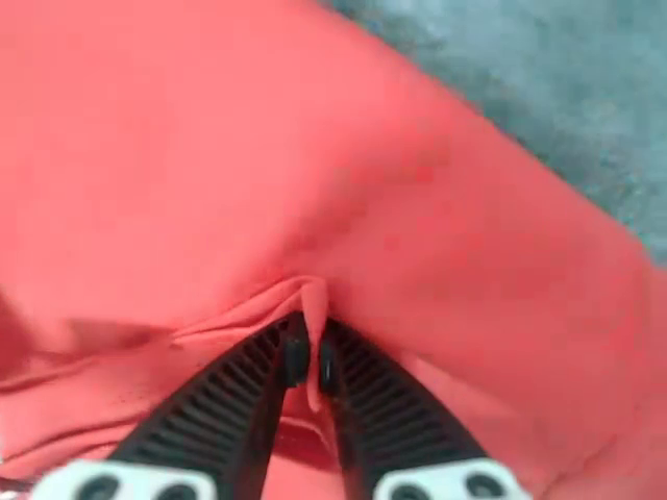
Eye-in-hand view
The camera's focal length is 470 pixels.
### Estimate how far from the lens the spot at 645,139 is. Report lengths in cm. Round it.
~11 centimeters

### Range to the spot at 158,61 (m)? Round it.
~0.10 meters

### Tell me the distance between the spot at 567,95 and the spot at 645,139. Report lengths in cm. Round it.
~2 centimeters

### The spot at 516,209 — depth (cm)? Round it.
~11 centimeters

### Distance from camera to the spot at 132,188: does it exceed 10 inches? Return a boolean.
false

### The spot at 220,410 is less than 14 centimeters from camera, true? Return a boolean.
true

